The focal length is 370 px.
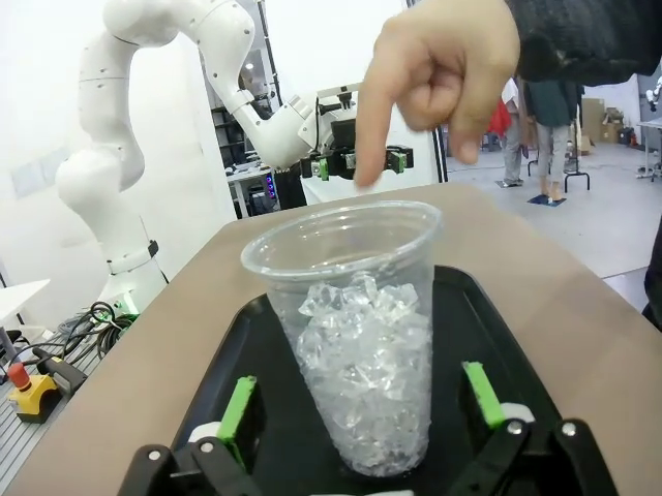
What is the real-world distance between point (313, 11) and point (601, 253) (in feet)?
8.432

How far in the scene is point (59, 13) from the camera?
1.326m

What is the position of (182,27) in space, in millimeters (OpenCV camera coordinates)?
(-268, -418, 535)

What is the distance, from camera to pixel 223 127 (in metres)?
4.266

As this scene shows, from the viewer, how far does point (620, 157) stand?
4822 millimetres

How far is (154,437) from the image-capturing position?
26.0 cm

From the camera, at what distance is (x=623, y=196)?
3.150 metres

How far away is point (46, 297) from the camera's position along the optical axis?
1935 mm

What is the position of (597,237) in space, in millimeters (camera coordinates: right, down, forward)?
(2137, -186, 2441)

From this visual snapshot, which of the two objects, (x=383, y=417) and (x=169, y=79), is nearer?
(x=383, y=417)

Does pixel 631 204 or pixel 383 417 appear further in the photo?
pixel 631 204

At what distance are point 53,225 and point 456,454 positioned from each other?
2375 mm

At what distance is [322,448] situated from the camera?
0.750ft

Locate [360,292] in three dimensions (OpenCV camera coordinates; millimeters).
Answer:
(11, 12, 135)

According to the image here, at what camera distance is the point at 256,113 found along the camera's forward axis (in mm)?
622

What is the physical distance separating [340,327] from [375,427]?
67 mm

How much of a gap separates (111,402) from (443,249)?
1.465 feet

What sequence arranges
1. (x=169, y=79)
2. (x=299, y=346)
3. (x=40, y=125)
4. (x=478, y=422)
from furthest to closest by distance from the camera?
1. (x=40, y=125)
2. (x=169, y=79)
3. (x=299, y=346)
4. (x=478, y=422)

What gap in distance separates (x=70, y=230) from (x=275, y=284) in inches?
88.38

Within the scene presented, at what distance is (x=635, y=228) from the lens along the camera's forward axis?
2.434 metres

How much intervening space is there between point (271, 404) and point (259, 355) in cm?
7.2

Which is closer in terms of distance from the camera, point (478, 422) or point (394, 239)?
point (478, 422)

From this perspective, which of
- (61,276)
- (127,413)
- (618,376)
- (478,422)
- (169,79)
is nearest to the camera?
(478,422)
